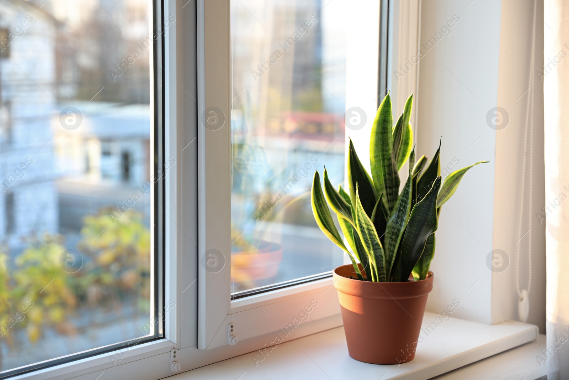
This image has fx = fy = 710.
Prompt: What would you say the width of the terracotta pot near (381, 317) is, in centimeters? Digits only.
Response: 18.1

Prompt: What's the real length of the potted snake plant near (384, 239), longest dimension, in centimeters? Digits only.
Response: 43.7

Prompt: Quick question, how long is the pot rim near (380, 286), in centimeters? Digits only.
Response: 15.6

Prompt: Width across the sansevieria leaf near (383, 155), please. (in centimeters) Digits only.
Response: 3.8

Prompt: Give me the direct distance from the terracotta pot near (381, 317) to the pot rim near (380, 286). (in centimeters) Digits only.
Response: 5.2

